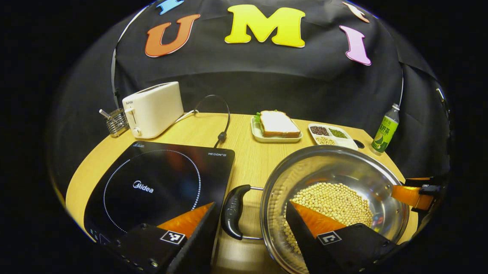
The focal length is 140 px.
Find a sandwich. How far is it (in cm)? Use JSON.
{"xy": [279, 126], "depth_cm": 34.9}
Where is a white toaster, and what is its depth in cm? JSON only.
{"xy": [153, 107], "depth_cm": 28.6}
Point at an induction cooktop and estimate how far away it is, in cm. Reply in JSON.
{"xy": [165, 179], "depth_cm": 16.8}
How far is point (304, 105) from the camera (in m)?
0.557
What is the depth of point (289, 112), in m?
0.581
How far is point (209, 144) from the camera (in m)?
0.329
